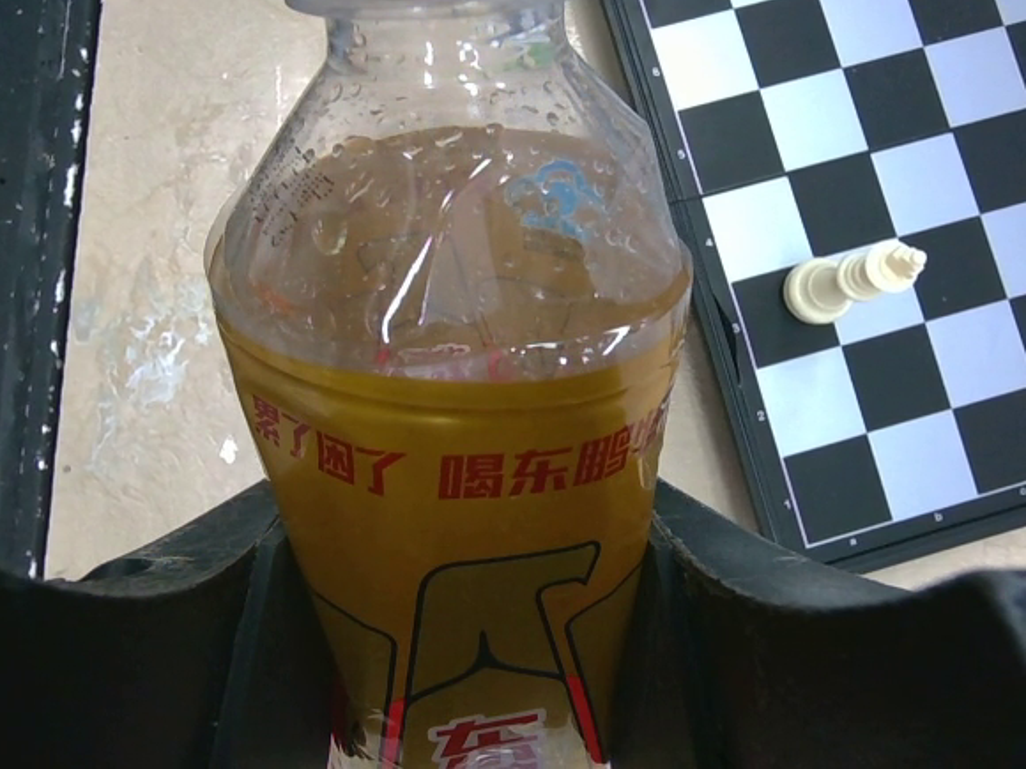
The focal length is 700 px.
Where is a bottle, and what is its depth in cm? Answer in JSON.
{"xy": [450, 266], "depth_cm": 6.5}
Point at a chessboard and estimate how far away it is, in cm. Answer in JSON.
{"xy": [826, 69], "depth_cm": 27.9}
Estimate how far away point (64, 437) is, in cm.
28.3
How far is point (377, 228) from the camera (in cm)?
6.7
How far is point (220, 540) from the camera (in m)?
0.084
